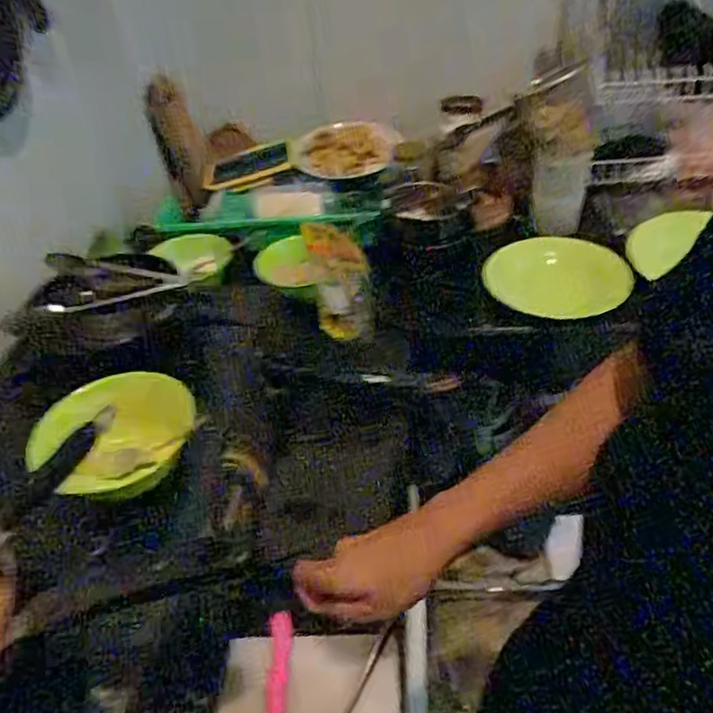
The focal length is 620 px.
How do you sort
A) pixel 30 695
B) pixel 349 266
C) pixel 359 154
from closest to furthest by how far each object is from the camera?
pixel 30 695, pixel 349 266, pixel 359 154

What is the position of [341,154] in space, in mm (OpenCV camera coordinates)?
(-29, -395, 1197)

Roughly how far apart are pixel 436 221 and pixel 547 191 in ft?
0.72

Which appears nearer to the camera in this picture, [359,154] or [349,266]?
[349,266]

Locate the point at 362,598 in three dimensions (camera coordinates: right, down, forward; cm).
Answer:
(0.5, 20.4, 53.9)

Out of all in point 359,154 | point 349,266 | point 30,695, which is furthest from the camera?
point 359,154

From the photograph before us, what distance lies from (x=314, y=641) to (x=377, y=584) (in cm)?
15.3

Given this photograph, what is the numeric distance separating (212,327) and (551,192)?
64.7cm

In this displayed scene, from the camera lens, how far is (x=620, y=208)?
1117 millimetres

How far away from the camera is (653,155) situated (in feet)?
3.53

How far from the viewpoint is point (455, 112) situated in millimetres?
1142

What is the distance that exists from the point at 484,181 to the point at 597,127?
0.21 metres

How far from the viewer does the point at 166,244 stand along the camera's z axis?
106.6 cm

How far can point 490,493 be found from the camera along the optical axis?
0.52m

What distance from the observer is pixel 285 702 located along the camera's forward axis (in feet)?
1.96

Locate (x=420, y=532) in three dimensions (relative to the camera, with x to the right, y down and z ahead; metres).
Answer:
(0.055, 0.148, 0.535)

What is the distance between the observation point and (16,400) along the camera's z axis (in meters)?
0.75

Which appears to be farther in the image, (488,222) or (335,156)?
(335,156)

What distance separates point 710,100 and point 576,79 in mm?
256

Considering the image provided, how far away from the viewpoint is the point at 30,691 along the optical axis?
482 millimetres

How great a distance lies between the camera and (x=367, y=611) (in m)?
0.53

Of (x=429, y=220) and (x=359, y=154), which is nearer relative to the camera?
(x=429, y=220)

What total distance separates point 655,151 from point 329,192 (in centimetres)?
58.5
